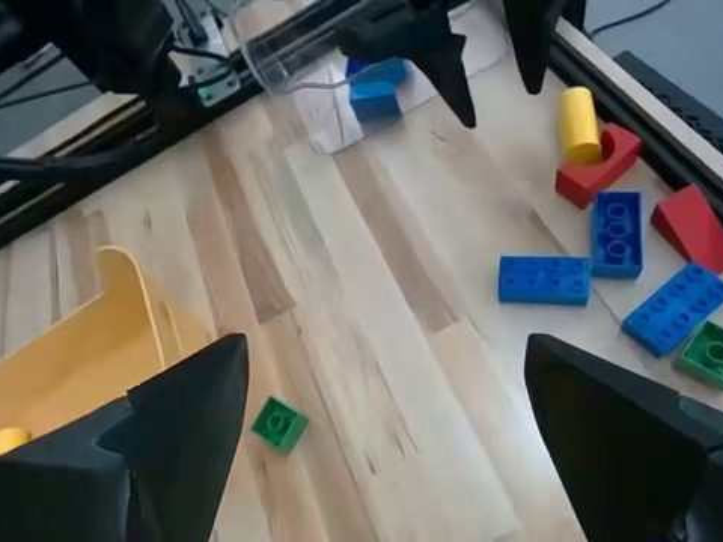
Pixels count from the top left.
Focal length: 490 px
Input: In standard image coordinates, where y grows downward, which of the small green block at pixel column 719, row 353 or the blue block at pixel column 615, row 235 has the larger y value? Format: JSON
Output: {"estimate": "the small green block"}
Input: If the image were cropped to keep only x < width / 2, would the blue block at pixel column 615, row 235 be cut out? Format: JSON
Output: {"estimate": "yes"}
Input: If the picture stays fixed, which way must the frame move to put the blue block at pixel column 615, row 235 in the centre, left or right? Format: JSON
Output: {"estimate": "right"}
